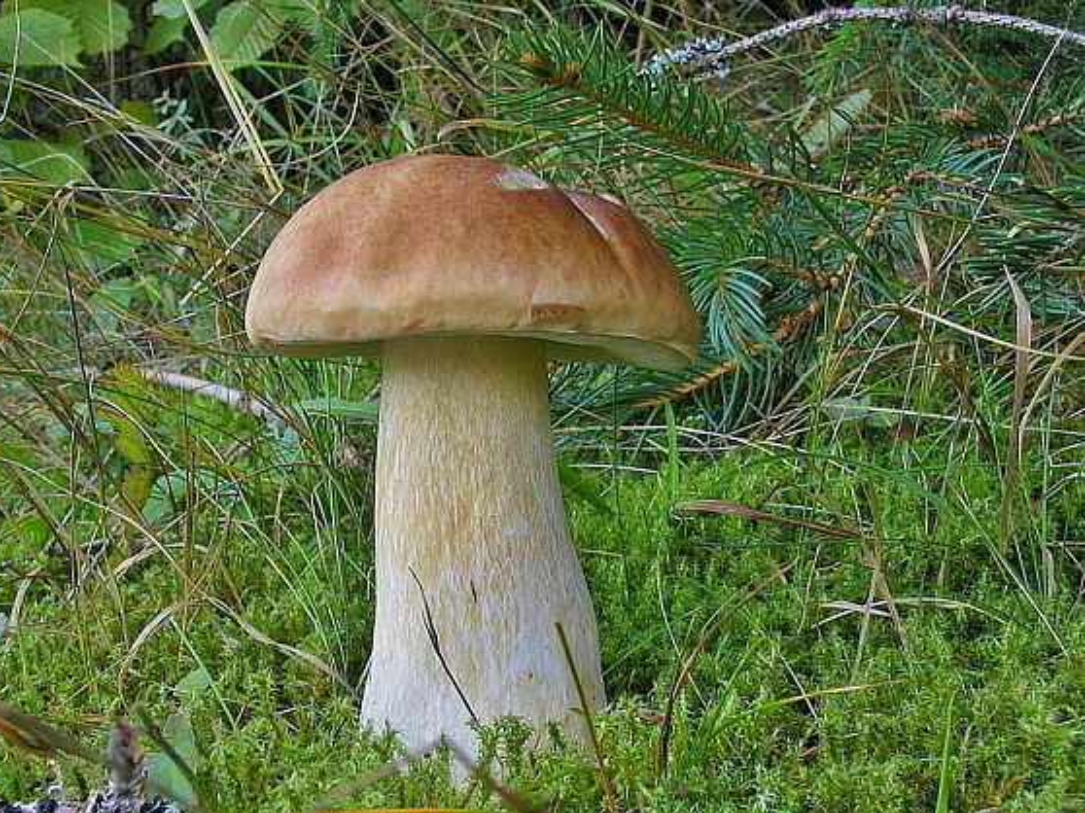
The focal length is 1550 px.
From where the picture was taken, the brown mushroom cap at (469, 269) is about 37.9 cm away.
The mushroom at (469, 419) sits 43.9 cm from the camera.
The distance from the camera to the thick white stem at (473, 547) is 43.7 cm.
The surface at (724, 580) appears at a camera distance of 52.4 cm.
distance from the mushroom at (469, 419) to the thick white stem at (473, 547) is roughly 3.6 cm
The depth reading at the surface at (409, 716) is 43.4 cm.
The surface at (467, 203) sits 39.1 cm from the camera.
